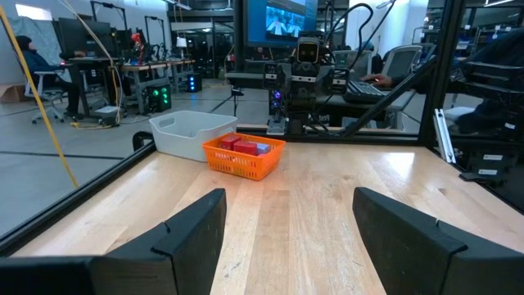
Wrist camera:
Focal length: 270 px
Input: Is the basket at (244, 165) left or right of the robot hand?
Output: left
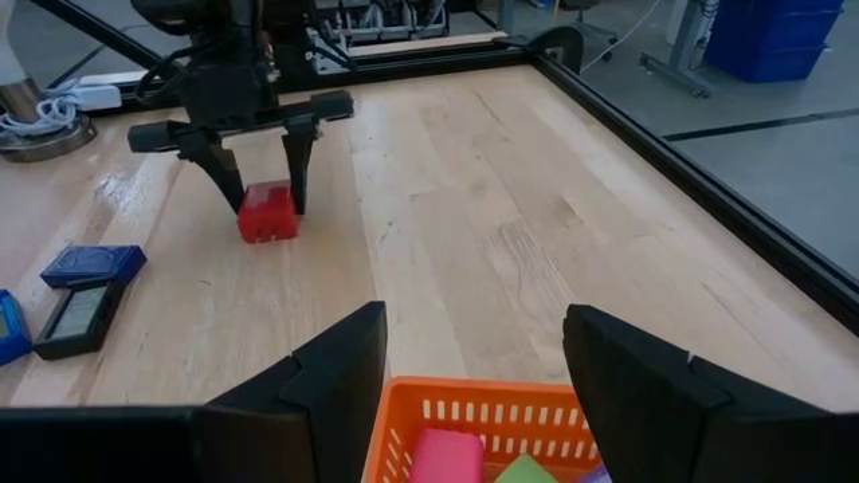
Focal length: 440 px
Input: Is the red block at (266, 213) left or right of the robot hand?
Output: left
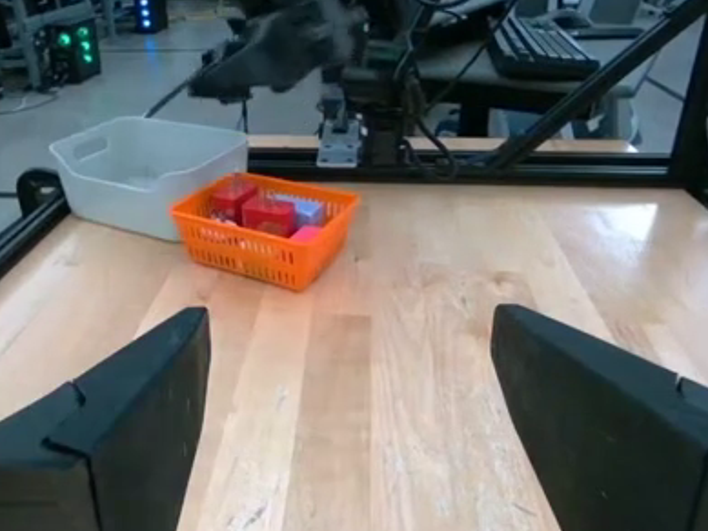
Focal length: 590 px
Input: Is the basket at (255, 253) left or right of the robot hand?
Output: left
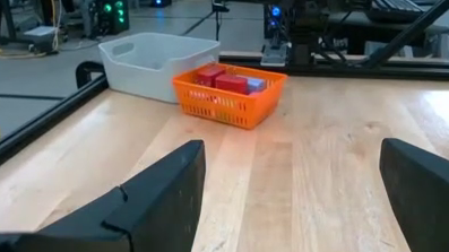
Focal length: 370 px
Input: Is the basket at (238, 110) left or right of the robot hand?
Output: left
